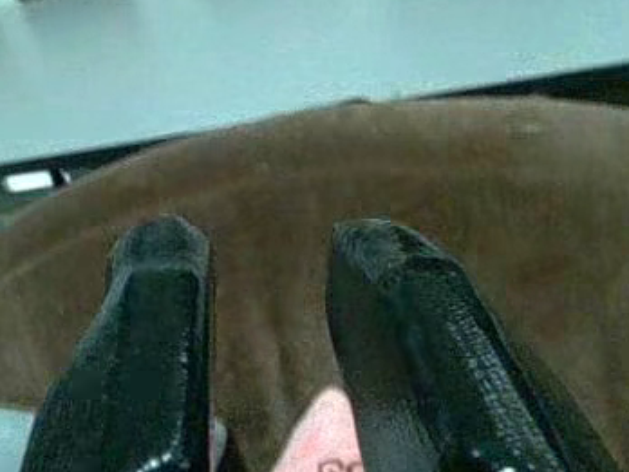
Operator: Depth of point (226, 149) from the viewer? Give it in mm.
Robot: 508
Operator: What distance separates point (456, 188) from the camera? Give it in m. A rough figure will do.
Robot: 0.44
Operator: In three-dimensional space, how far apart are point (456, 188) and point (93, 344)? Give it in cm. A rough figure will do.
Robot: 39
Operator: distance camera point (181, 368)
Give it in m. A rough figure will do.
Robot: 0.06
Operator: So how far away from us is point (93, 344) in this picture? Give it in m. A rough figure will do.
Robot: 0.07
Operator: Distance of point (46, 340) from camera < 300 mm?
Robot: no
